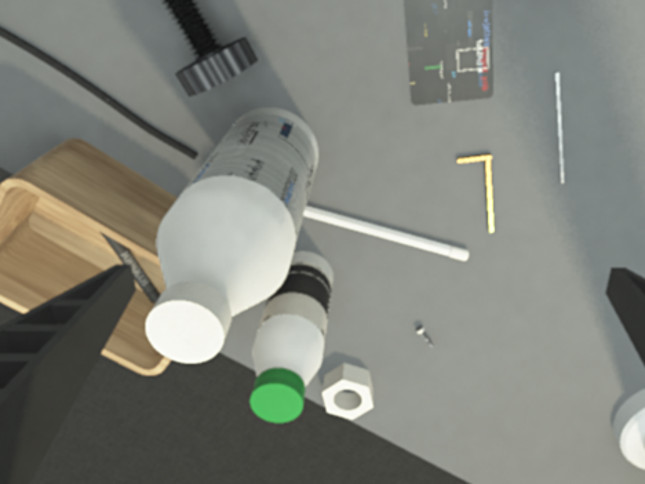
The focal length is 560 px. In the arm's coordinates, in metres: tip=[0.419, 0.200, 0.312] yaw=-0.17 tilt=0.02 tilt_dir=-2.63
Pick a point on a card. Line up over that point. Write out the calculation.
Card: at (449, 31)
Spot straight below the gripper: (377, 44)
Offset right in the picture ≈ 0.045 m
Offset up in the picture ≈ 0.009 m
Picture right, in the arm's axes = (cos(yaw), sin(yaw)) = (cos(-0.17), sin(-0.17)) = (0.986, -0.169)
Picture up, in the arm's axes = (-sin(yaw), cos(yaw)) = (0.169, 0.986)
Move = offset right × picture right + offset up × picture up = 0.045 × (0.986, -0.169) + 0.009 × (0.169, 0.986) = (0.046, 0.001) m
Goal = tip + move = (0.419, 0.200) + (0.046, 0.001) = (0.465, 0.201) m
Length of the move = √(0.046² + 0.001²) = 0.046 m
Lined up before moving (within 0.02 m)? 0.046 ≥ 0.02, so no
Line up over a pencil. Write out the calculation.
Pencil: at (386, 233)
Spot straight below the gripper: (377, 44)
Offset right in the picture ≈ 0.009 m
Offset up in the picture ≈ -0.133 m
Picture right, in the arm's axes = (cos(yaw), sin(yaw)) = (cos(-0.17), sin(-0.17)) = (0.986, -0.169)
Picture up, in the arm's axes = (-sin(yaw), cos(yaw)) = (0.169, 0.986)
Move = offset right × picture right + offset up × picture up = 0.009 × (0.986, -0.169) + (-0.133) × (0.169, 0.986) = (-0.014, -0.133) m
Goal = tip + move = (0.419, 0.200) + (-0.014, -0.133) = (0.405, 0.067) m
Length of the move = √((-0.014)² + (-0.133)²) = 0.134 m
Lined up before moving (within 0.02 m)? 0.134 ≥ 0.02, so no
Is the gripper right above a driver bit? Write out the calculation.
Driver bit: at (558, 126)
Spot straight below the gripper: (377, 44)
Offset right in the picture ≈ 0.122 m
Offset up in the picture ≈ -0.051 m
Picture right, in the arm's axes = (cos(yaw), sin(yaw)) = (cos(-0.17), sin(-0.17)) = (0.986, -0.169)
Picture up, in the arm's axes = (-sin(yaw), cos(yaw)) = (0.169, 0.986)
Move = offset right × picture right + offset up × picture up = 0.122 × (0.986, -0.169) + (-0.051) × (0.169, 0.986) = (0.112, -0.071) m
Goal = tip + move = (0.419, 0.200) + (0.112, -0.071) = (0.531, 0.129) m
Length of the move = √(0.112² + (-0.071)²) = 0.133 m
Lined up (within 0.02 m)? 0.133 ≥ 0.02, so no
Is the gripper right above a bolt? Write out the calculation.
Bolt: at (186, 15)
Spot straight below the gripper: (377, 44)
Offset right in the picture ≈ -0.110 m
Offset up in the picture ≈ 0.021 m
Picture right, in the arm's axes = (cos(yaw), sin(yaw)) = (cos(-0.17), sin(-0.17)) = (0.986, -0.169)
Picture up, in the arm's axes = (-sin(yaw), cos(yaw)) = (0.169, 0.986)
Move = offset right × picture right + offset up × picture up = -0.110 × (0.986, -0.169) + 0.021 × (0.169, 0.986) = (-0.105, 0.039) m
Goal = tip + move = (0.419, 0.200) + (-0.105, 0.039) = (0.314, 0.239) m
Length of the move = √((-0.105)² + 0.039²) = 0.112 m
Lined up (within 0.02 m)? 0.112 ≥ 0.02, so no
